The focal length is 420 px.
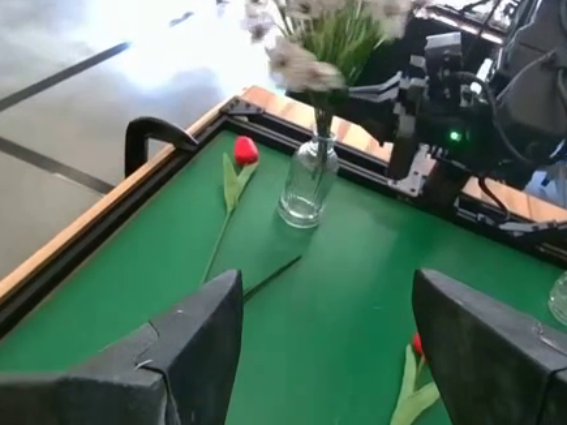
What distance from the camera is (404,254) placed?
570 millimetres

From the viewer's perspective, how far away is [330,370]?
419mm

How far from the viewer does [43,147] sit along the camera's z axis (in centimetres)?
182.5

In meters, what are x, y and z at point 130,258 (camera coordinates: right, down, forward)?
(-0.167, 0.051, 0.463)

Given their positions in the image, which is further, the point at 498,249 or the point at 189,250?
the point at 498,249

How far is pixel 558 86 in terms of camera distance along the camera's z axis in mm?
351

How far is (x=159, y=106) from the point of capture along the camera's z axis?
7.482ft

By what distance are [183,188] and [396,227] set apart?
30.6 cm

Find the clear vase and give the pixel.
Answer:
(309, 185)

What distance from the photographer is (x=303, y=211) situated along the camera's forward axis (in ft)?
1.783

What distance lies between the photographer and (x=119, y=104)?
7.222 feet

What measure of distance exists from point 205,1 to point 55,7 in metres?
1.234

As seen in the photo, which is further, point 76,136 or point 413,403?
point 76,136

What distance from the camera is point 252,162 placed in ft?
2.041

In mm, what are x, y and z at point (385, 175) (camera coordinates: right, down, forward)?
(167, -61, 692)

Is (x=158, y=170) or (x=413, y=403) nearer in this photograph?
(x=413, y=403)

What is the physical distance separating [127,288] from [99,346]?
67 millimetres

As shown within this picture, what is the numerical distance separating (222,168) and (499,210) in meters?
0.441
